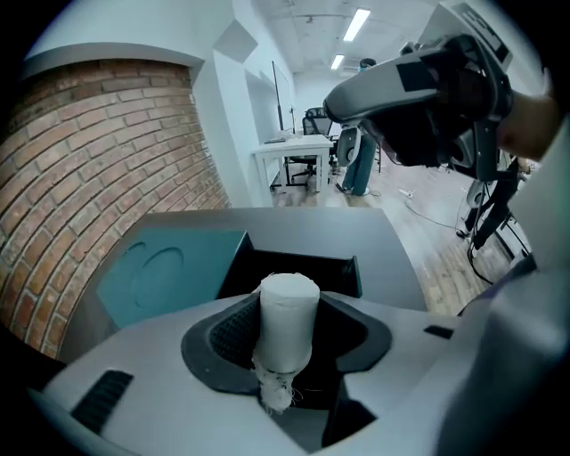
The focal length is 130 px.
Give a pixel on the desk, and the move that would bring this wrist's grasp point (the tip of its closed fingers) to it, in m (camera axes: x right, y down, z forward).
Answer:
(293, 223), offset (0.005, -0.061, 0.146)

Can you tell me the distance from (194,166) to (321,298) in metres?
0.899

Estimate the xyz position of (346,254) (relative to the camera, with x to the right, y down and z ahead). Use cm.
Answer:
(9.1, 4.1, 18.9)

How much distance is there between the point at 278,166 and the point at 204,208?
6.424 feet

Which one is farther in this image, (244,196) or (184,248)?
(244,196)

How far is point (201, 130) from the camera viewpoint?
657 mm

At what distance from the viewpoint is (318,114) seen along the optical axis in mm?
1696

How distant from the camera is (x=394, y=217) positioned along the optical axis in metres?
1.336

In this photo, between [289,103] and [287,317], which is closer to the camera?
[287,317]

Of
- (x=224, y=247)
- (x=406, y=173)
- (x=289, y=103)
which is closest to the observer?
(x=224, y=247)

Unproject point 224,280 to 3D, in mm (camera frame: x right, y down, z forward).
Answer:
(-54, 48, 108)

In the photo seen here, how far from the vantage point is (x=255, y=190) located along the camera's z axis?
1.045m

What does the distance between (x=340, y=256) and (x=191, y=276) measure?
189 millimetres

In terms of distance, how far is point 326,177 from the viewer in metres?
1.021

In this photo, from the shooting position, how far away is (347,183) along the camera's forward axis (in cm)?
173.9

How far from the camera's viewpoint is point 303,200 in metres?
1.717

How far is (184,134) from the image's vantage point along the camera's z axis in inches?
21.49

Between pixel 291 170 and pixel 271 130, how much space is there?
0.956m
